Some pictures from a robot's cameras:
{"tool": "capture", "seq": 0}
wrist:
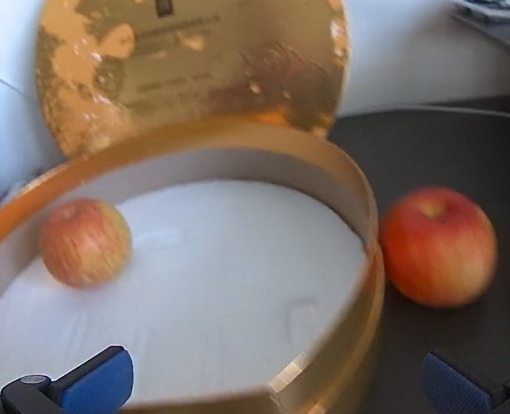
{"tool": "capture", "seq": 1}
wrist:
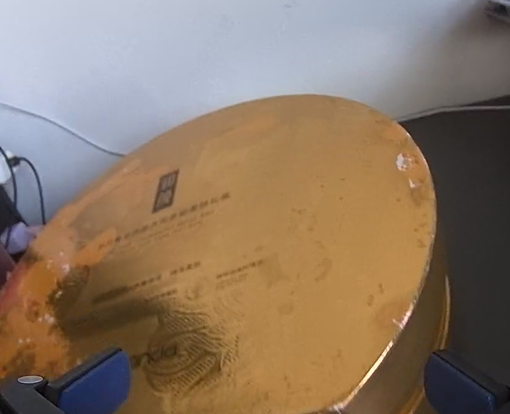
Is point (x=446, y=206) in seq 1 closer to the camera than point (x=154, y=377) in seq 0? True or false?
False.
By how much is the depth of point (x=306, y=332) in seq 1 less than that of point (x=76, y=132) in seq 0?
12.0 inches.
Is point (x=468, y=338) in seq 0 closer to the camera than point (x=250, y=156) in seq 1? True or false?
True.
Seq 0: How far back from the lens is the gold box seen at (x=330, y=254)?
Around 13.9 inches.
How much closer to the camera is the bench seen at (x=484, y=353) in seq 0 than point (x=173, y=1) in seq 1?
10.6 inches.
